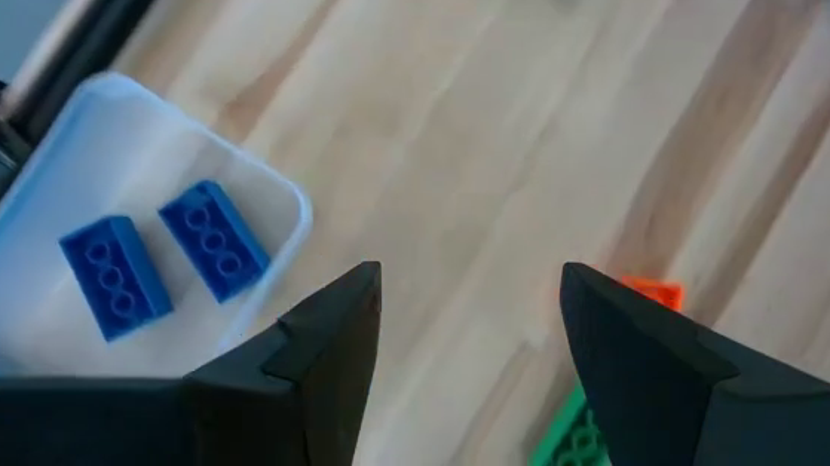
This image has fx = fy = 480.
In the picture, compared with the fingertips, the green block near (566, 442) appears lower.
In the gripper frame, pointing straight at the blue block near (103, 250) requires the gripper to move down.
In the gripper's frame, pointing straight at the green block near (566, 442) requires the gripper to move down.
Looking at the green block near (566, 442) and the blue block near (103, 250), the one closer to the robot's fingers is the green block.
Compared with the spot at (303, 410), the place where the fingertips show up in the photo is higher.
